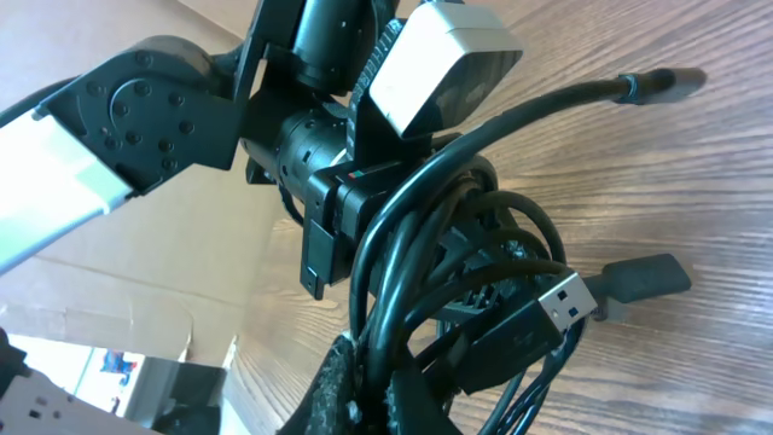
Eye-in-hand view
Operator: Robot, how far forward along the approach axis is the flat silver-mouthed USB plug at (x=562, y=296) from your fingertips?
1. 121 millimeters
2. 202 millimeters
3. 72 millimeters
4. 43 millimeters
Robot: 4
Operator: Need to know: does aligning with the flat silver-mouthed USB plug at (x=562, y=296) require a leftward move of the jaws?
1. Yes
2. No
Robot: 2
